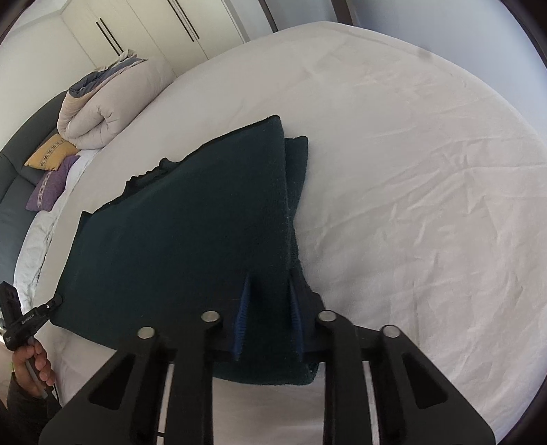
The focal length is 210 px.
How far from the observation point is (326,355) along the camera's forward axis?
6.3 cm

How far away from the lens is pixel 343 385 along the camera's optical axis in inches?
1.81

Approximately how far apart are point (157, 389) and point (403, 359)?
8.3 cm

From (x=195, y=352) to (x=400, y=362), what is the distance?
6.7cm

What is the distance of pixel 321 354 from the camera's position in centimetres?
6.4

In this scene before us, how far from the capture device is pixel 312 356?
65 mm

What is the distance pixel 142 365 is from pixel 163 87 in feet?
4.970

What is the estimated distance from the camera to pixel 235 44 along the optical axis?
145.7cm

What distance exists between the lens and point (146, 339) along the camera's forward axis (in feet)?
0.196

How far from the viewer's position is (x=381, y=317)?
0.413 feet

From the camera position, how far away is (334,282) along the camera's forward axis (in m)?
0.152

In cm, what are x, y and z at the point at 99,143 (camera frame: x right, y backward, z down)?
(-92.7, -81.9, -42.7)

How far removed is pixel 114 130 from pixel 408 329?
1.271 meters

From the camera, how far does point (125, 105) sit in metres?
0.819

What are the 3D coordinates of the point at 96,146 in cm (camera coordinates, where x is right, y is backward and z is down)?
(-96.4, -83.0, -42.3)

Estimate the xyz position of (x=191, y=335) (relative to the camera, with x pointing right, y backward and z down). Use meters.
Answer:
(-0.030, -0.066, 0.041)
